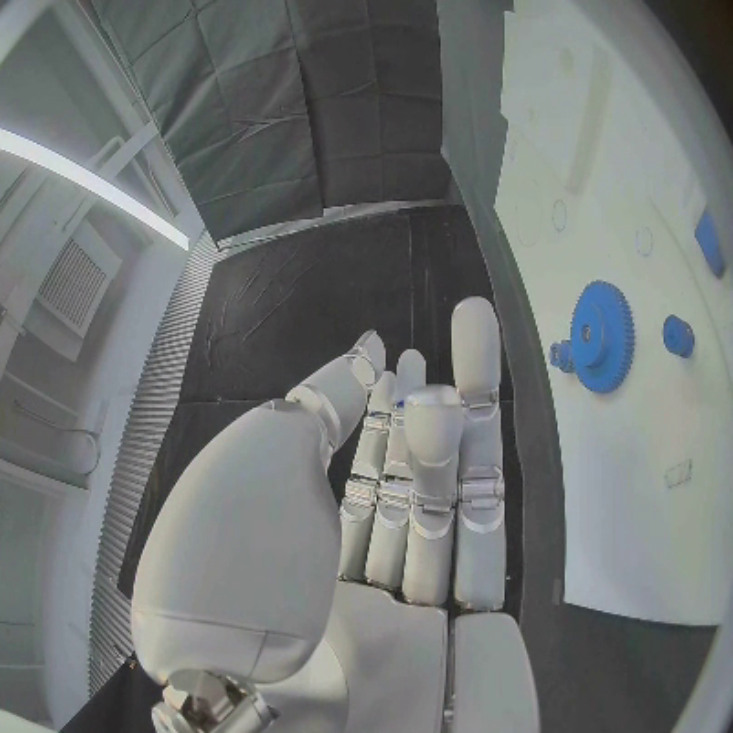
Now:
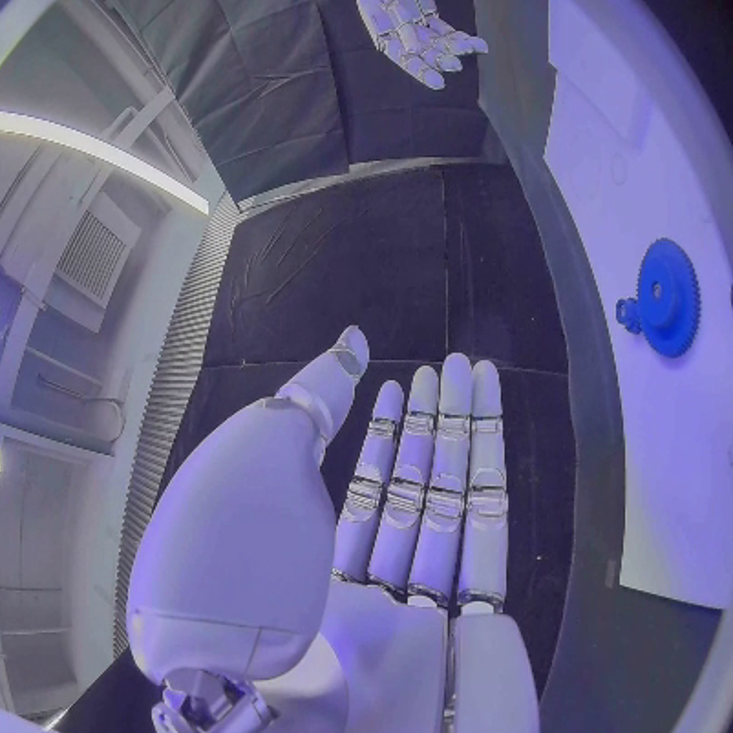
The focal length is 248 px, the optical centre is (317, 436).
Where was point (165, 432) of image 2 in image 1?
[140, 467]
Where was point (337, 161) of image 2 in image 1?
[311, 205]
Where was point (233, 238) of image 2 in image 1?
[211, 276]
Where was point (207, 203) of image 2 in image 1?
[187, 240]
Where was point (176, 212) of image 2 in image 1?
[156, 247]
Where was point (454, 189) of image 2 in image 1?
[420, 232]
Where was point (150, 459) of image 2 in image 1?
[125, 494]
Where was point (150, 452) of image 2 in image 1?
[125, 487]
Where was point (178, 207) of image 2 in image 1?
[158, 241]
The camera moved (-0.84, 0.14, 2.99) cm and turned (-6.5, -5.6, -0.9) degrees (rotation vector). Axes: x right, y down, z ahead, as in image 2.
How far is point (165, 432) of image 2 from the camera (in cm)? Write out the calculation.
Match in image 1: (140, 467)
Lens distortion: too large to triangulate
Depth ≈ 110.9 cm
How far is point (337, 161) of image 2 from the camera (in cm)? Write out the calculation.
Match in image 1: (311, 205)
Lens distortion: too large to triangulate
Depth ≈ 88.6 cm
